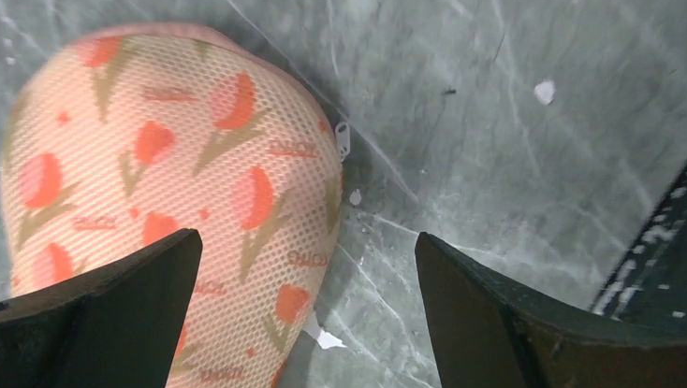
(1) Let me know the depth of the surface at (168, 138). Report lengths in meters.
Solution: 0.187 m.
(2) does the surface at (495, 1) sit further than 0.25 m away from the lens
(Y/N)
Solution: N.
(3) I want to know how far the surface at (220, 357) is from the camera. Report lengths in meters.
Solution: 0.201 m.
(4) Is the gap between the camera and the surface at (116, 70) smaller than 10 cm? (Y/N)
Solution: N.
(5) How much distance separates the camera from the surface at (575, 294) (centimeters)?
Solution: 21.4 cm.
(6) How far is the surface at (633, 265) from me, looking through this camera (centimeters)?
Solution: 20.7 cm.
